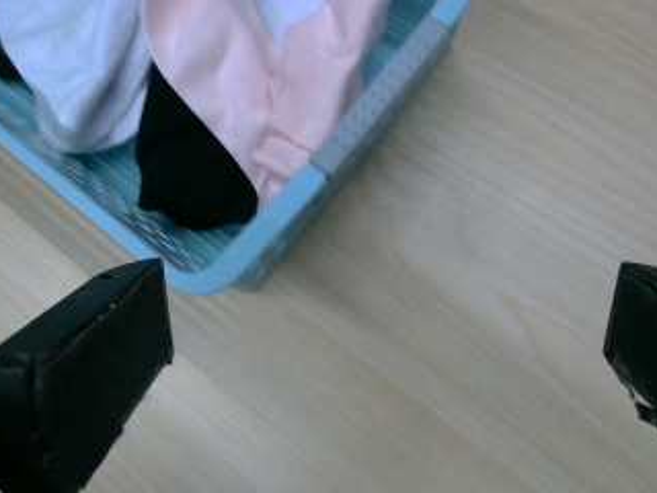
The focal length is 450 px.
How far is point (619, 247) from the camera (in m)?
0.237
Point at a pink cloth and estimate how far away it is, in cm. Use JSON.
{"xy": [251, 83], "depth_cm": 23.5}
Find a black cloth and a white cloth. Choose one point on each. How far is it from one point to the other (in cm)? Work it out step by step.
Black cloth: at (183, 155), depth ≈ 23.0 cm
White cloth: at (74, 62), depth ≈ 24.2 cm
Gap in the image plane ≈ 8.4 cm
Depth gap = 24.2 − 23.0 = 1.2 cm
Straight-line distance = √(gap in the image plane² + depth gap²) = √(8.4² + 1.2²) = 8.5 cm
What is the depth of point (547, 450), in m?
0.216
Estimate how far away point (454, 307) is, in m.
0.234
